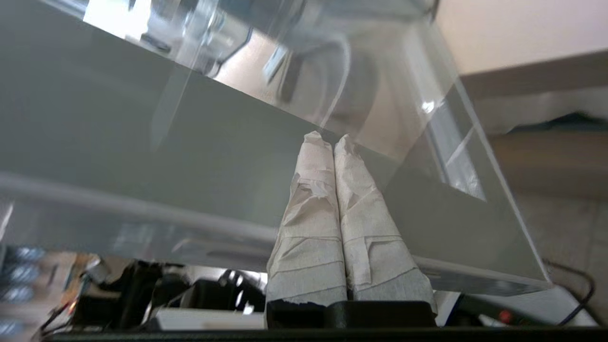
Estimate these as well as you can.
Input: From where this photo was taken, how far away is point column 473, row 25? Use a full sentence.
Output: From where the picture was taken, point column 473, row 25 is about 39.6 cm away.
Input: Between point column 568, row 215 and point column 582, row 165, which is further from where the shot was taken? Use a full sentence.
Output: In this photo, of point column 582, row 165 and point column 568, row 215, the more distant one is point column 568, row 215.
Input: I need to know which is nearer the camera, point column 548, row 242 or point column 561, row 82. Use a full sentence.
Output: Measured from the camera, the closer of point column 548, row 242 and point column 561, row 82 is point column 561, row 82.
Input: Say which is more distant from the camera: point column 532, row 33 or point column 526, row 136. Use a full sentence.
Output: As for point column 532, row 33 and point column 526, row 136, the farther away is point column 526, row 136.
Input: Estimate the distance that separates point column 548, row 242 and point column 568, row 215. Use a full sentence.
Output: Point column 548, row 242 and point column 568, row 215 sit about 10.2 cm from each other.
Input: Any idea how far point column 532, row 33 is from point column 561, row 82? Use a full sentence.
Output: Going straight from point column 532, row 33 to point column 561, row 82 covers 6.6 cm.
